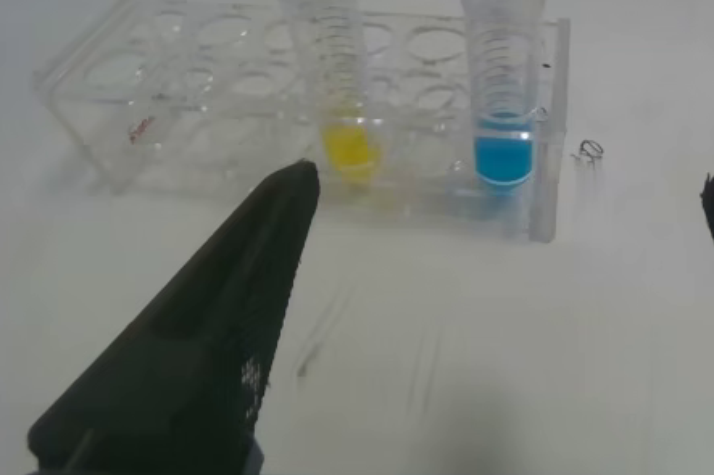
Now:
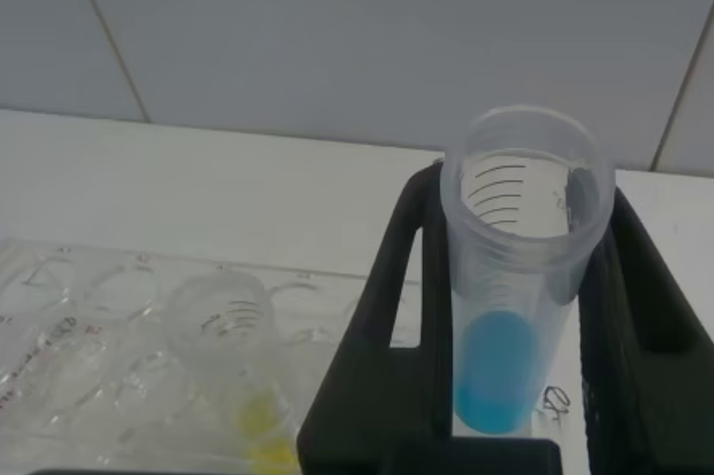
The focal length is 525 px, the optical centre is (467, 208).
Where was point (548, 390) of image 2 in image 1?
[584, 142]
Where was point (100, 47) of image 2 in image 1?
out of view
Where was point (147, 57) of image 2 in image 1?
out of view
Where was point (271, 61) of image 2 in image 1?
out of view
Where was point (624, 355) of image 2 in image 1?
on the gripper
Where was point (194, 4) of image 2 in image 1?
out of view
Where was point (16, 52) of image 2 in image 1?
out of view
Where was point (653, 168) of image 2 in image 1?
out of view
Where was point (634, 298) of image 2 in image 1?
on the gripper
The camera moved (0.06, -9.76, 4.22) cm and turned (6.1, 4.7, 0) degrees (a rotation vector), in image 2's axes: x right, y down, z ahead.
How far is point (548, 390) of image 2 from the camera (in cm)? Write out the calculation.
Same point in image 1: (584, 142)
Lens distortion: small
With the camera's turn undone = (584, 142) rotated by (-6.1, -4.7, 0) degrees = (539, 199)
Parallax in y = 199 - 390 = -191 px
Pixels from centre = 199 - 208 = -9 px
Depth = (focal length × move down - pixels from centre × move ahead) / parallax = (525 × (-9.76) - (-9) × 4.22) / (-191) = (-5124 - (-37.98)) / (-191) = -5086.02 / (-191) = 26.6 cm
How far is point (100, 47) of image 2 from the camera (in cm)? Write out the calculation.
Same point in image 1: out of view, so can't triangulate
Depth ≈ 36.7 cm
